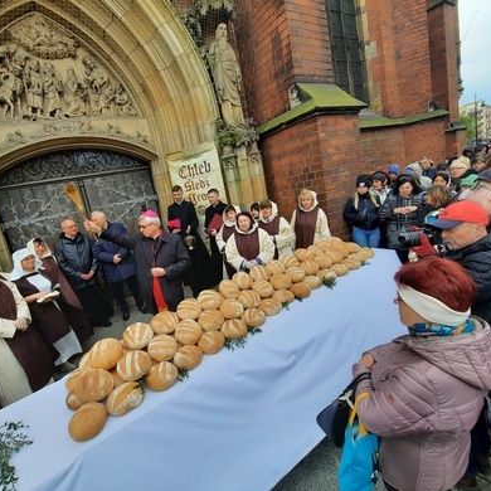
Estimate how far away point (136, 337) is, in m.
1.70
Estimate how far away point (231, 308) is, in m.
1.98
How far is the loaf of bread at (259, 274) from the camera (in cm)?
248.8
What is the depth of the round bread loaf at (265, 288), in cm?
226.2
